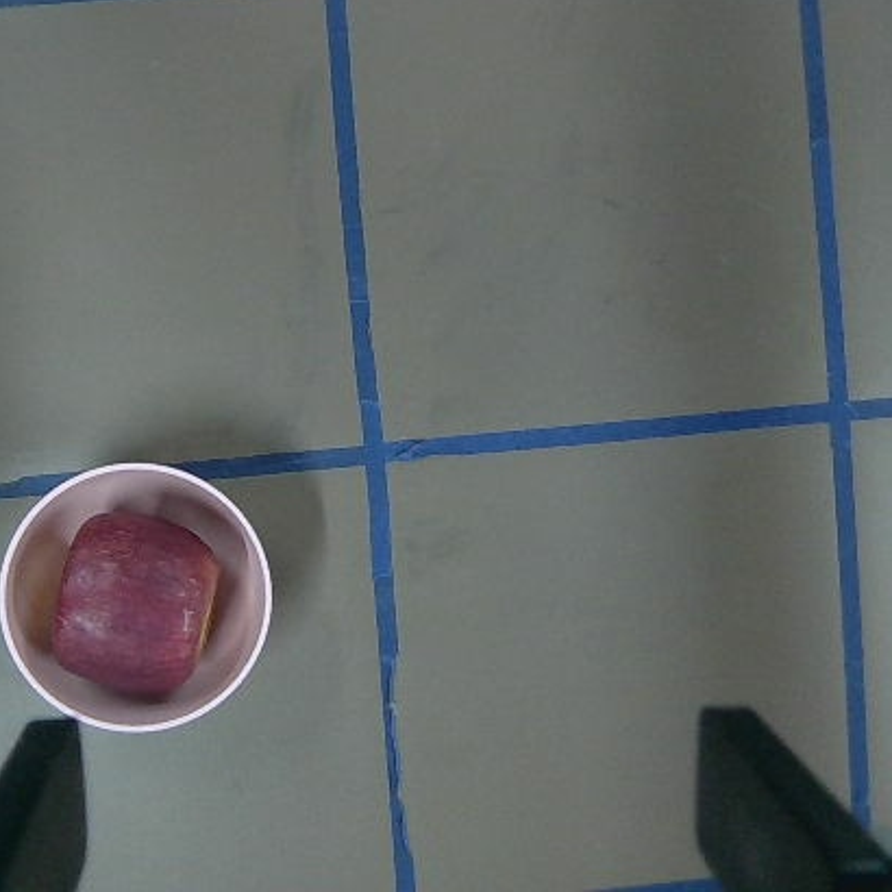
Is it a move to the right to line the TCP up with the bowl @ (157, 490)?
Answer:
no
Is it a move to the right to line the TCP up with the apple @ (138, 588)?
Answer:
no
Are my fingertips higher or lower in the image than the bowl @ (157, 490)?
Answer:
lower
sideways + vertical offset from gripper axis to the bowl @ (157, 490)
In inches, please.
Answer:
left: 3.4 in / down: 1.2 in
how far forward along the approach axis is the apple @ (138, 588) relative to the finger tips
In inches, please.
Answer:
11.0 in
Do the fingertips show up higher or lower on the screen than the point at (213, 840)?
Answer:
higher
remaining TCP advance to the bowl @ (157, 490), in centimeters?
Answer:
31.3 cm
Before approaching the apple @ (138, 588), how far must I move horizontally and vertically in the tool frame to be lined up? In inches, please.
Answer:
left: 3.5 in / down: 2.6 in
